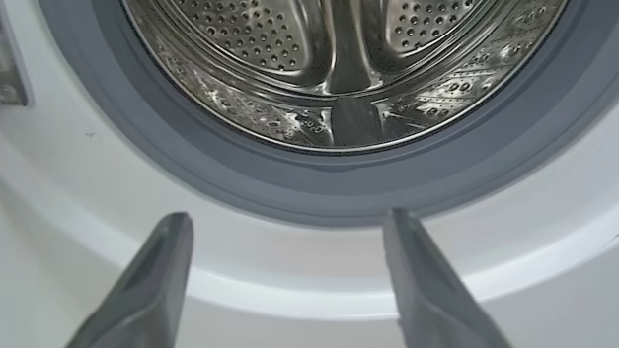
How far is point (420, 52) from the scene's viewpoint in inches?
27.01

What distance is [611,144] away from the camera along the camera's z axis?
31.4cm

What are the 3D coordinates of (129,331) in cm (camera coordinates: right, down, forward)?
(-2.9, 2.6, 7.7)

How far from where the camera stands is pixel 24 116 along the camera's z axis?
30.5 centimetres

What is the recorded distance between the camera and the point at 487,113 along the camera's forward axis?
0.36 metres

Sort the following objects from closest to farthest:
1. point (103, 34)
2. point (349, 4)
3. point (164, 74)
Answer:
point (103, 34) → point (164, 74) → point (349, 4)

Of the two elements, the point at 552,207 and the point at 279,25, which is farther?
the point at 279,25

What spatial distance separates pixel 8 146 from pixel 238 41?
41.6cm

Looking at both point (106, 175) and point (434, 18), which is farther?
point (434, 18)

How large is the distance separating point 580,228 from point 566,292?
0.05 m

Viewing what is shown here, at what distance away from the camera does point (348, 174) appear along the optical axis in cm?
37.8

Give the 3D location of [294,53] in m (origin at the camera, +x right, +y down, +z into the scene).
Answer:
(-0.022, -0.169, 0.690)

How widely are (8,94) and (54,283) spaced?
15.5 cm

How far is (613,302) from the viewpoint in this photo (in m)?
0.37

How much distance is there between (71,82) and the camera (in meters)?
0.29

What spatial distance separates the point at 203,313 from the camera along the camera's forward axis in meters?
0.39

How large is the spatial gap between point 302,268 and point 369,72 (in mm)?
391

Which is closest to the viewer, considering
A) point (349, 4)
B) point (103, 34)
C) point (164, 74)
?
point (103, 34)

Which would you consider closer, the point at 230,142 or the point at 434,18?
the point at 230,142

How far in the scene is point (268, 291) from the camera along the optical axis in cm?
39.0

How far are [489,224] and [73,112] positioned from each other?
29.4 cm

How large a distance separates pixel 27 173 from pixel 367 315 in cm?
27.1

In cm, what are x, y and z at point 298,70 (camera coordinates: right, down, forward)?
(-1.7, -14.8, 70.2)
